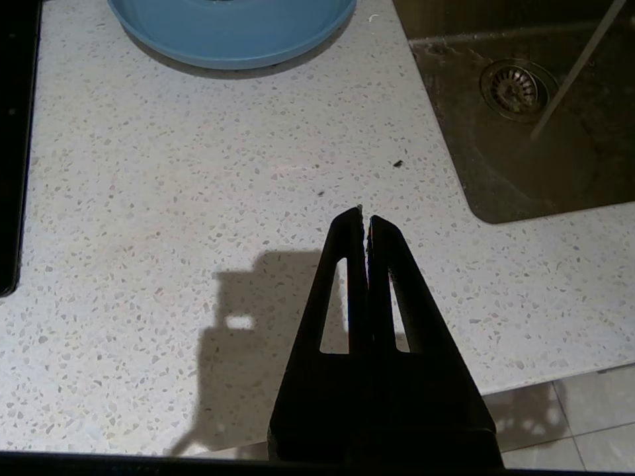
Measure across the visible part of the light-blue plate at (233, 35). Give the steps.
Actual span: about 13.7 cm
Opposite edges: (131, 35), (331, 35)
Span in the image = 331 - 131 = 200 px
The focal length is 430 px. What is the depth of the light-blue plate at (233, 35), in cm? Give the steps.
Distance from the camera = focal length * actual span / span in the image = 430 * 13.7 / 200 = 29.5 cm
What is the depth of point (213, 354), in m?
0.230
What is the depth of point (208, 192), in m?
0.268
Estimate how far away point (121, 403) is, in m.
0.218
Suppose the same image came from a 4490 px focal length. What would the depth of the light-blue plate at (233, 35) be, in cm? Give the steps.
Distance from the camera = focal length * actual span / span in the image = 4490 * 13.7 / 200 = 307.6 cm
